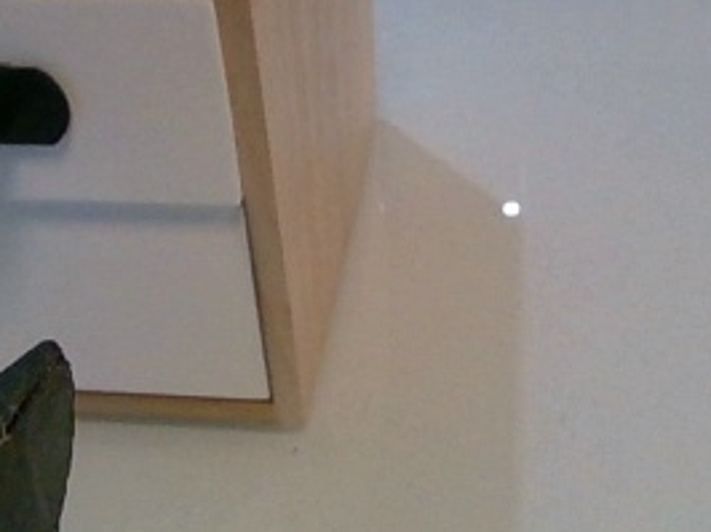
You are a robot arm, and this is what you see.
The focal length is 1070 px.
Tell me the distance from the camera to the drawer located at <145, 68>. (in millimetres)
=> 345 mm or so.
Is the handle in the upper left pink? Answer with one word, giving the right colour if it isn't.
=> Black
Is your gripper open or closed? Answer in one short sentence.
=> I can't tell, because at most one dark fingertip is visible, at the lower left edge.
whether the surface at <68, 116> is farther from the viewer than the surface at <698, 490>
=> nope
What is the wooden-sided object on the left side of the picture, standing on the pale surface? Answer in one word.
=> Drawers
